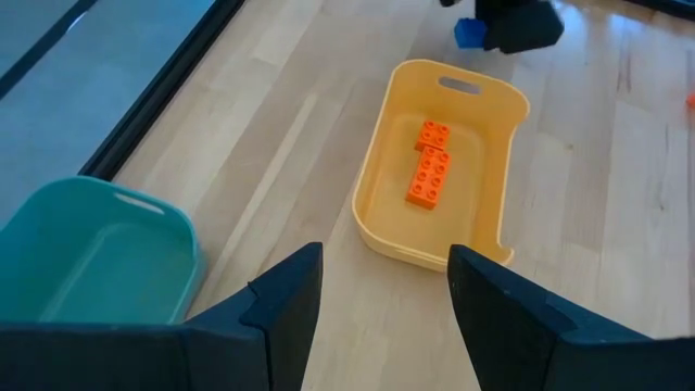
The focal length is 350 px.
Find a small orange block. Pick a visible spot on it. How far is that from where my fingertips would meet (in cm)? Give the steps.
Where the fingertips would meet: pixel (383, 260), depth ≈ 11.0 cm
Small orange block: pixel (436, 159), depth ≈ 39.7 cm
Ahead = object depth - fingertip depth = 39.7 - 11.0 = 28.7 cm
Right of the fingertips ≈ 8.7 cm
Down from the fingertips ≈ -6.4 cm
Total distance = √(ahead² + right² + down²) = √(28.7² + 8.7² + (-6.4)²) = 30.7 cm
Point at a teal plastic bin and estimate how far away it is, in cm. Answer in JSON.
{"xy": [102, 264], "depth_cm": 34.3}
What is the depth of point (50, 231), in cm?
30.6
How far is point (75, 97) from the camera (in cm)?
143.7
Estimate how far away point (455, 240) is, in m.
0.378
